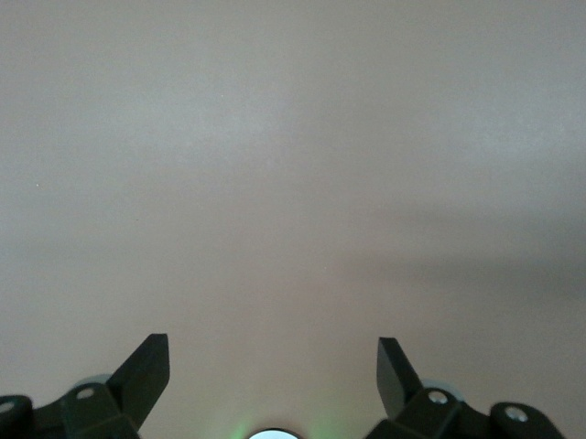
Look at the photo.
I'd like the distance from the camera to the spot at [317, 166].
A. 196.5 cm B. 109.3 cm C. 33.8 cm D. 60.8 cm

D. 60.8 cm

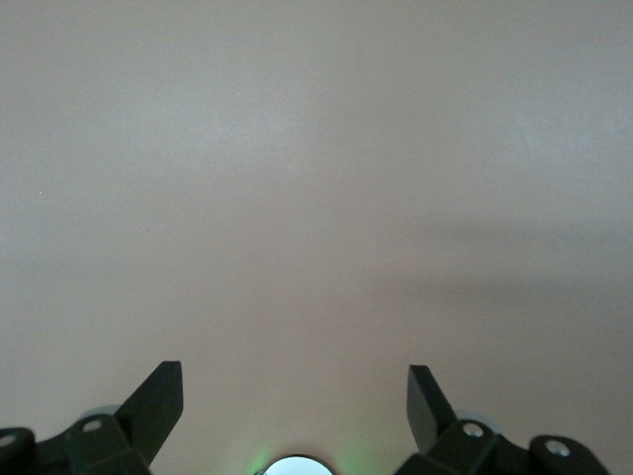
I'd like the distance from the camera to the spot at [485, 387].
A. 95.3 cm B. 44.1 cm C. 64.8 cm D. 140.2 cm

C. 64.8 cm

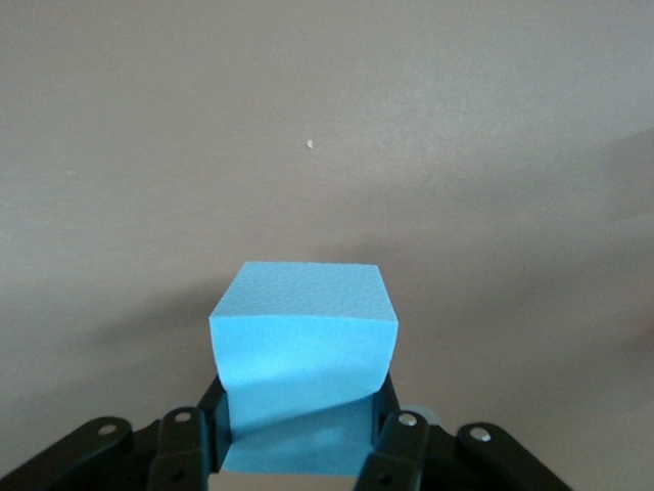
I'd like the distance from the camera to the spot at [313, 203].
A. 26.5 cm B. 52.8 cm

A. 26.5 cm

